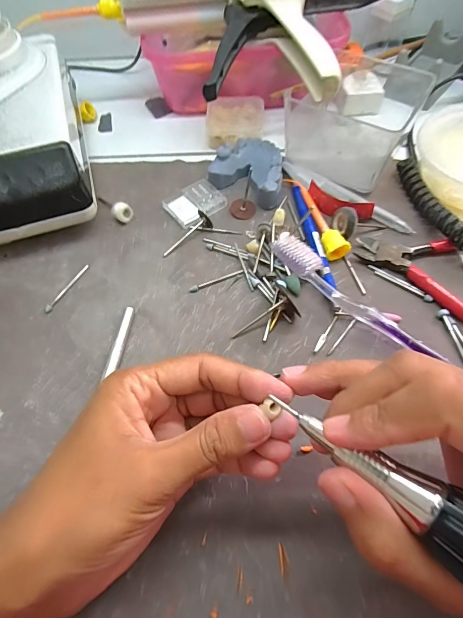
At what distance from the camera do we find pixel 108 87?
0.428m

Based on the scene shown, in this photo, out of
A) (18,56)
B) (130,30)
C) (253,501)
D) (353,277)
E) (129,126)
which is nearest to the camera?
(253,501)

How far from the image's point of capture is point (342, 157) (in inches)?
13.29

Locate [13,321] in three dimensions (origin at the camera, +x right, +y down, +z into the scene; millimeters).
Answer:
(-157, 9, 267)

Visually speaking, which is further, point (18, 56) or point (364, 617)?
point (18, 56)

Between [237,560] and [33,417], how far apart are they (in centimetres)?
14.5

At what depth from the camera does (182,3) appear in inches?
12.74

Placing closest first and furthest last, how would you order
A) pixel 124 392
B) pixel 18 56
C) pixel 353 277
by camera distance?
1. pixel 124 392
2. pixel 353 277
3. pixel 18 56

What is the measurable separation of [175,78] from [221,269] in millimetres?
222

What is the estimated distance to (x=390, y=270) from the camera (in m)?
0.273

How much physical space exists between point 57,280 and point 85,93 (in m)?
0.252

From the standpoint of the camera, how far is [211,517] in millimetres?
198

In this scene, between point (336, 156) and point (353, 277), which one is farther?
point (336, 156)

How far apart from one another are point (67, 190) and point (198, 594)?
25.9cm

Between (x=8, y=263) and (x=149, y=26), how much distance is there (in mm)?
246

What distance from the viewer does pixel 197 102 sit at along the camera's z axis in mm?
387

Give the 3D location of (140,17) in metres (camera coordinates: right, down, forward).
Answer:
(-0.080, -0.258, 0.329)

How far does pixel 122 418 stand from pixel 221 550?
0.090m

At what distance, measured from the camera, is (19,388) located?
0.239 meters

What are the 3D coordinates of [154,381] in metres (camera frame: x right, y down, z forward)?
(-0.037, 0.035, 0.178)

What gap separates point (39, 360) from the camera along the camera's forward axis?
249 mm

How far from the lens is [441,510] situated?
0.392ft
